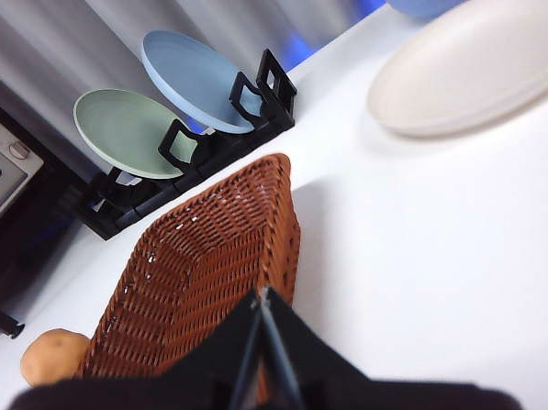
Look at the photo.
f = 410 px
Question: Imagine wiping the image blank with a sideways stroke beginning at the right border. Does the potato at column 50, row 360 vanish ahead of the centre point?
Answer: No

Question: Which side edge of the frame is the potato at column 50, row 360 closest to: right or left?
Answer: Left

